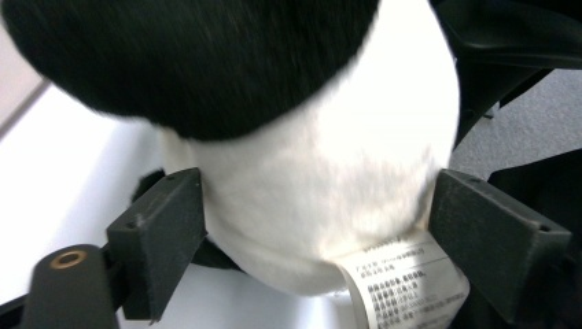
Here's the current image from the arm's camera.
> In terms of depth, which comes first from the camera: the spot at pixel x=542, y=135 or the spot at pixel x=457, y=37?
Going with the spot at pixel x=457, y=37.
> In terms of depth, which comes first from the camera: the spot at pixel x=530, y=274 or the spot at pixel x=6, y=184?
Going with the spot at pixel x=530, y=274.
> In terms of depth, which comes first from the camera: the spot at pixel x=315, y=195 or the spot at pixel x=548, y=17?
Going with the spot at pixel x=315, y=195.
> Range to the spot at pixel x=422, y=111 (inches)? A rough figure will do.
Maybe 4 in.
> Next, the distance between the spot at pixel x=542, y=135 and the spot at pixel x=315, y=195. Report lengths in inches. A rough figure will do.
Around 64 in.
